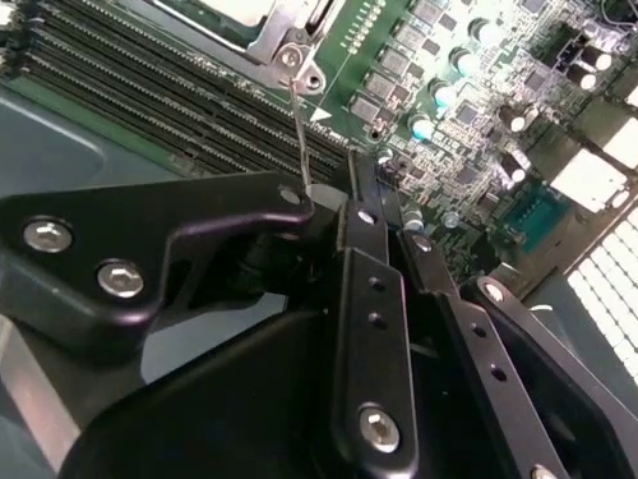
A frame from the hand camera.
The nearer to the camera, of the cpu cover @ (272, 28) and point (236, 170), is the cpu cover @ (272, 28).
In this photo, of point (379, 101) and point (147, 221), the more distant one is point (379, 101).
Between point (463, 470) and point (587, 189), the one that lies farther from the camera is point (587, 189).
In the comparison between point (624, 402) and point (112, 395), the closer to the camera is point (112, 395).
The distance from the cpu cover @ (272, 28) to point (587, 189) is 0.13 m.
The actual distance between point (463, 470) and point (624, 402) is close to 0.10 m.
